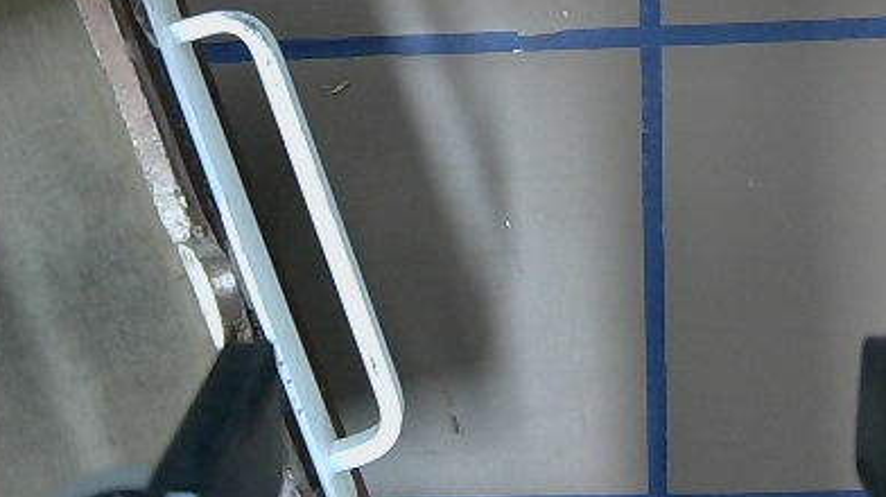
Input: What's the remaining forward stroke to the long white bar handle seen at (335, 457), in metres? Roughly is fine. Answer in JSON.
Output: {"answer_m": 0.19}
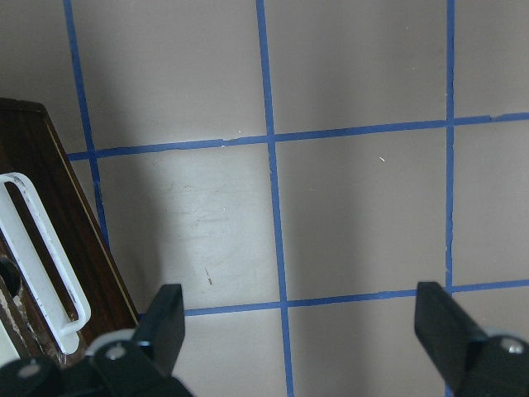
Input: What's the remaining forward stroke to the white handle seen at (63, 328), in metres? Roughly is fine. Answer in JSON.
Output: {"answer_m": 0.19}
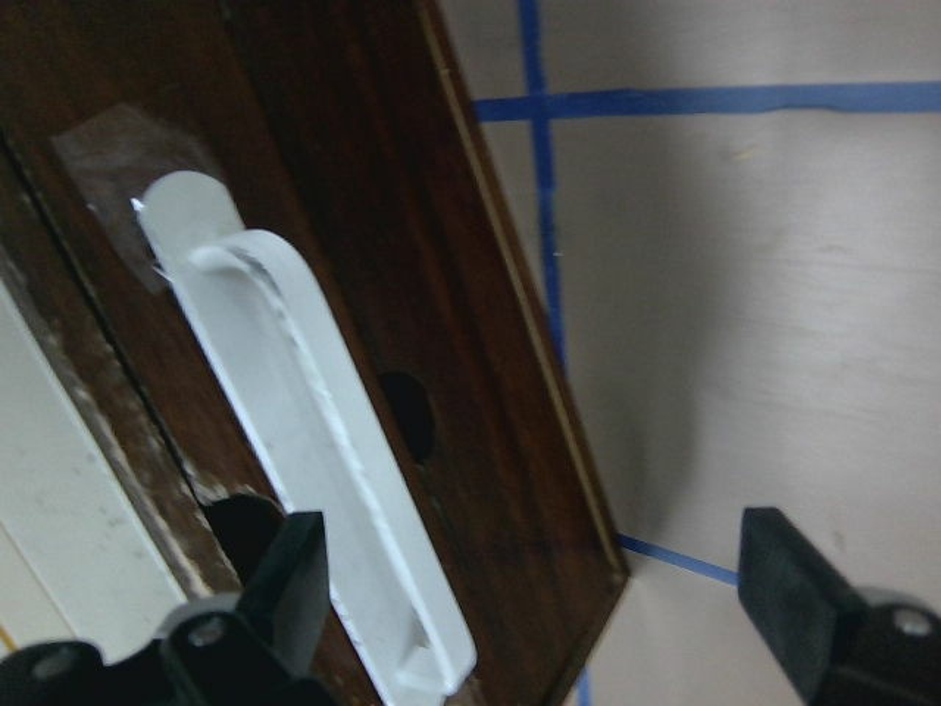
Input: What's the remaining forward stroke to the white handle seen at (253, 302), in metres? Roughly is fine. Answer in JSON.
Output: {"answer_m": 0.05}
